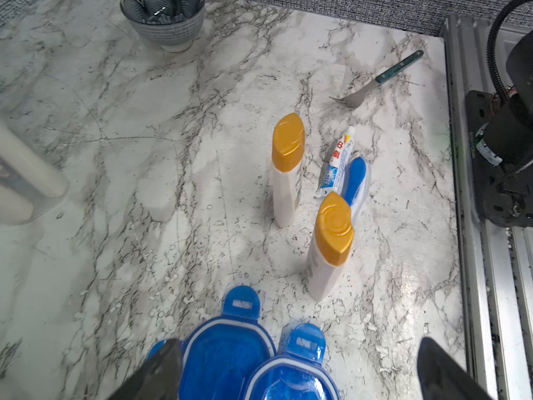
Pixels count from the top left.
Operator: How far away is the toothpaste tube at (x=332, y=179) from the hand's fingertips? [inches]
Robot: About 8.8 in from the toothpaste tube at (x=332, y=179).
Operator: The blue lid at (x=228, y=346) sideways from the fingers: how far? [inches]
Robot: 2.2 in to the left, roughly.
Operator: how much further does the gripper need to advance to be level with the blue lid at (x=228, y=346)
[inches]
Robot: About 3.6 in.
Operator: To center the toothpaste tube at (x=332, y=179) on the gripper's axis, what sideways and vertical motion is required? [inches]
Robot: Move 1.7 in to the right and 1.5 in down.
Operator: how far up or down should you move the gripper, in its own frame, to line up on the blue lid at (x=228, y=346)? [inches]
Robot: In the tool frame, the vertical correction needed to align with the blue lid at (x=228, y=346) is 4.9 in down.
